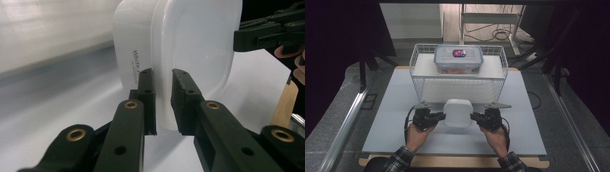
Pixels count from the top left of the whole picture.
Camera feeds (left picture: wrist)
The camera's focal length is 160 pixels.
**Question:** camera to the container at (194,54) distance pls
A rough figure will do.
**Answer:** 15 centimeters

**Question:** What's the camera depth reading for pixel (35,151)? A rough figure will do.
**Answer:** 14 centimeters

**Question:** Out of pixel (50,107) and pixel (44,26), which one is the farther away?
**Answer:** Pixel (44,26)

**Question:** Which has the larger distance to the camera, pixel (225,6) or pixel (179,72)?
**Answer:** Pixel (225,6)

**Question:** What's the distance to pixel (282,34) from the camera position? A rough figure will do.
**Answer:** 15 centimeters

**Question:** how far away is pixel (115,88) from the camera in this shot
A rough figure will do.
**Answer:** 20 centimeters

